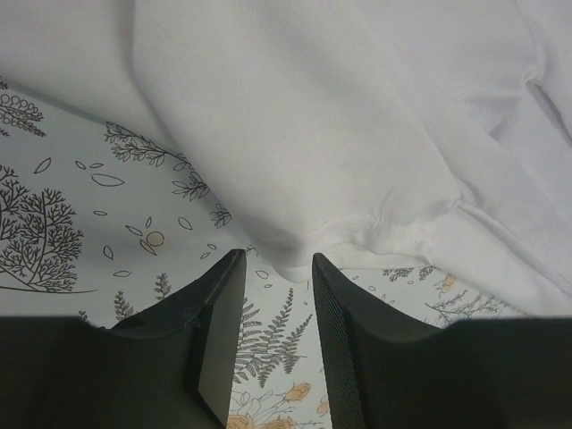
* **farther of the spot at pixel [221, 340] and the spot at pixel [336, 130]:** spot at pixel [336, 130]
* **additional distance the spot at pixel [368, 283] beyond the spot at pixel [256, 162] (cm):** 8.7
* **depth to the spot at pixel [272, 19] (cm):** 11.5
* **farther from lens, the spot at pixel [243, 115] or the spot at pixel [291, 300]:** spot at pixel [291, 300]
